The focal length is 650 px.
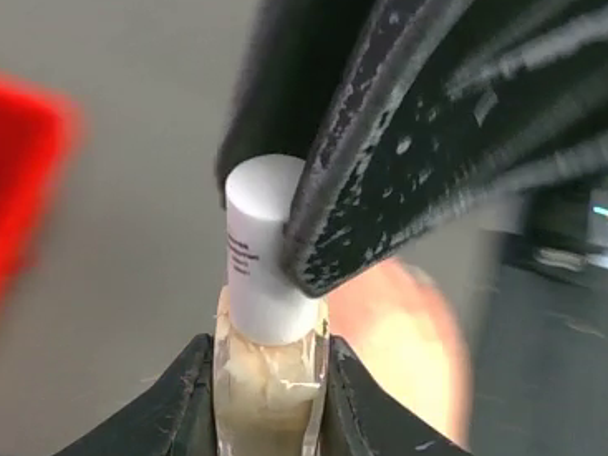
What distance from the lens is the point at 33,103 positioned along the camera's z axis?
357 mm

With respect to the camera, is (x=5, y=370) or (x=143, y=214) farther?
(x=143, y=214)

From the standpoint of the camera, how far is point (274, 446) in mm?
121

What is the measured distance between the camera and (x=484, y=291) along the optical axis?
0.44 metres

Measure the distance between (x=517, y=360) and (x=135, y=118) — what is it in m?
0.30

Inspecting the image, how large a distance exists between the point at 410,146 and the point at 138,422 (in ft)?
0.18

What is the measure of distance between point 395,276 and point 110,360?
0.586 ft

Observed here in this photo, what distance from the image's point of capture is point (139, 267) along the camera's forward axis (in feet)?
1.30

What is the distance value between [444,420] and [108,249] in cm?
22.3

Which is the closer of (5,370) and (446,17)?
(446,17)

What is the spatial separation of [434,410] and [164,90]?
282mm

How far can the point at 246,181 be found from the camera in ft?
0.32

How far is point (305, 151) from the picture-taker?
0.341 ft

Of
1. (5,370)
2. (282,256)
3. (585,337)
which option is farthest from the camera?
(585,337)

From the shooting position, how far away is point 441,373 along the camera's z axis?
0.37 metres

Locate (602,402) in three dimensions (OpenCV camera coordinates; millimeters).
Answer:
(192, 112, 420)

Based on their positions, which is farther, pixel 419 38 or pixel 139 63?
pixel 139 63

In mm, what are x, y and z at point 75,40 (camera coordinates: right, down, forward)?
(-165, -134, 463)

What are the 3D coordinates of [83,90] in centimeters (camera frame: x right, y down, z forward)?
(-15.3, -9.5, 44.5)

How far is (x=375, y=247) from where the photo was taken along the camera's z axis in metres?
0.10

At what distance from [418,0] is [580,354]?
41.2cm

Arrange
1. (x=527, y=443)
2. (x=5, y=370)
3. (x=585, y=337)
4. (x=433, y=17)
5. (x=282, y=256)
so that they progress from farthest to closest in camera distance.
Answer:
(x=585, y=337) > (x=527, y=443) > (x=5, y=370) > (x=282, y=256) > (x=433, y=17)

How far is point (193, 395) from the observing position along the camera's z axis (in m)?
0.10
